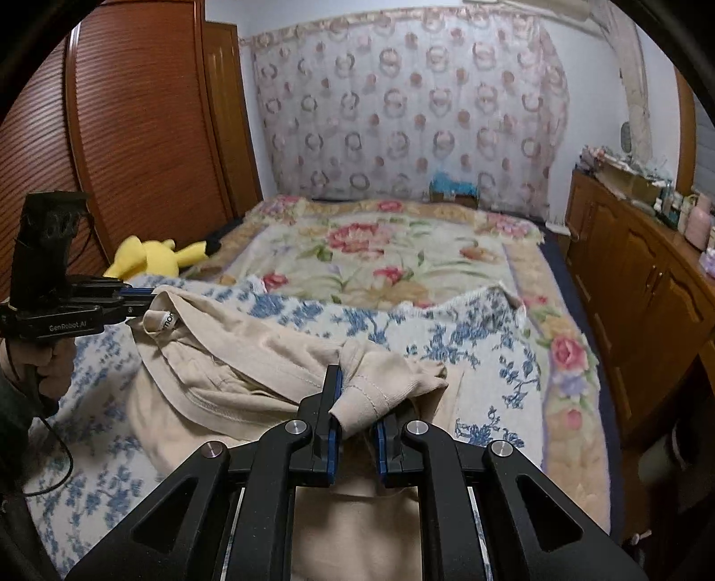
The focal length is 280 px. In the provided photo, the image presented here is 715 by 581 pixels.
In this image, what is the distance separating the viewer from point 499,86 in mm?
1141

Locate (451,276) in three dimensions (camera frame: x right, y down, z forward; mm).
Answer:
(288, -85, 811)

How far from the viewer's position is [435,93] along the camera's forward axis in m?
1.340

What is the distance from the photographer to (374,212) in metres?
1.234

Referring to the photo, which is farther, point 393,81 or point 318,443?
point 393,81

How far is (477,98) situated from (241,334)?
1879mm

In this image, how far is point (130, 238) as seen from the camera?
638 millimetres

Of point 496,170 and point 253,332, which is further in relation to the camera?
point 496,170

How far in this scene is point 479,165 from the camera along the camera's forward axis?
1.529 metres

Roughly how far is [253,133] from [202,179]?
39.47 inches

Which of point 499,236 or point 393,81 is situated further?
point 393,81

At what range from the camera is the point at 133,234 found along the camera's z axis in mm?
788

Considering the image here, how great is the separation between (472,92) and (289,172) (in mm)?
1472

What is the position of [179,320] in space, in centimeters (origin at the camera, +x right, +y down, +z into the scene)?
(-16.6, 1.5, 22.1)

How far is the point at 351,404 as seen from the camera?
8.4cm

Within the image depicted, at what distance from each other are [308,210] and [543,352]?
118.1 cm

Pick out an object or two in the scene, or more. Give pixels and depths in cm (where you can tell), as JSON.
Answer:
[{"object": "yellow plush toy", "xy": [152, 256], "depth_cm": 66.1}, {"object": "wooden wardrobe", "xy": [134, 134]}, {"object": "rose-patterned blanket", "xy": [380, 255], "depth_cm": 93.4}, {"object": "white label", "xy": [166, 321], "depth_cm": 20.8}]

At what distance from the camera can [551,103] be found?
41.52 inches
